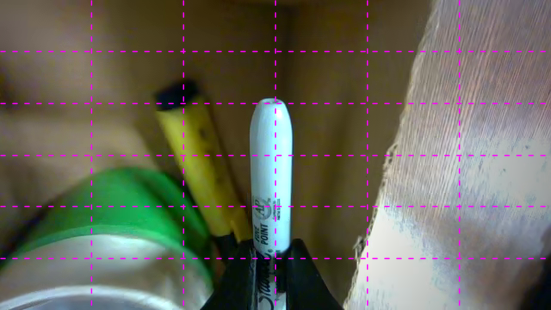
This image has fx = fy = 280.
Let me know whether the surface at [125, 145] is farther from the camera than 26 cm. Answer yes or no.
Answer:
No
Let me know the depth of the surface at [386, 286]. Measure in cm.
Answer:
24.8 cm
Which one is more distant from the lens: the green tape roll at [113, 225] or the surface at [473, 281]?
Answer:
The surface at [473, 281]
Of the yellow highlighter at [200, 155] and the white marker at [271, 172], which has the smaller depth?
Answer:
The white marker
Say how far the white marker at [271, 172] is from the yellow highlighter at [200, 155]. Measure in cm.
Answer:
7.3 cm
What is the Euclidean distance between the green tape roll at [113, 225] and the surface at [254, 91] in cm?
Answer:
9.1 cm
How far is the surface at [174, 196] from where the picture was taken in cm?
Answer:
14.8 cm
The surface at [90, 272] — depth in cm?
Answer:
9.9 cm
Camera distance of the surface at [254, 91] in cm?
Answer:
15.0 cm
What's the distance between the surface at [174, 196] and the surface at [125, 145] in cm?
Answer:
3.8 cm
